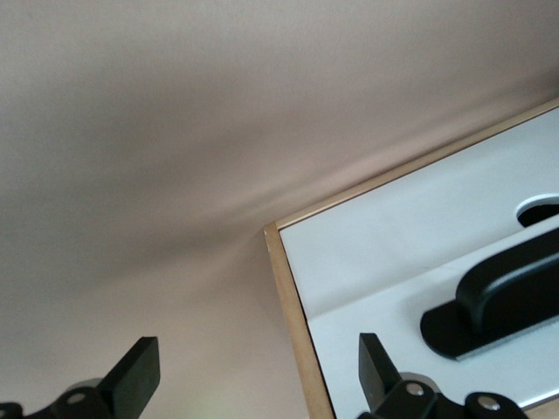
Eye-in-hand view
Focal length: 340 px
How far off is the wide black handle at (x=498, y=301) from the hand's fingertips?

118 mm in a straight line.

